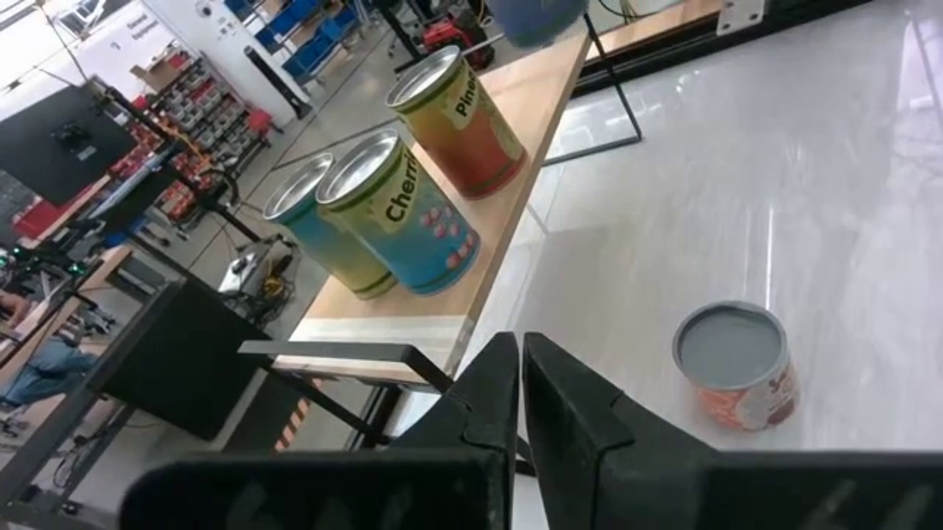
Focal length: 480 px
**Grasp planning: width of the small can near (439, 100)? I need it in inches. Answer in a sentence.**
Side to side, the width of the small can near (439, 100) is about 2.4 inches.

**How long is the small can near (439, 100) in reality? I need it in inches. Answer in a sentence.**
Based on the photo, the length of the small can near (439, 100) is estimated at 4.3 inches.

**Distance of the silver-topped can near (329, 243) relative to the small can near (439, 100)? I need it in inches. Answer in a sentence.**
The small can near (439, 100) and the silver-topped can near (329, 243) sit about 5.1 inches from each other.

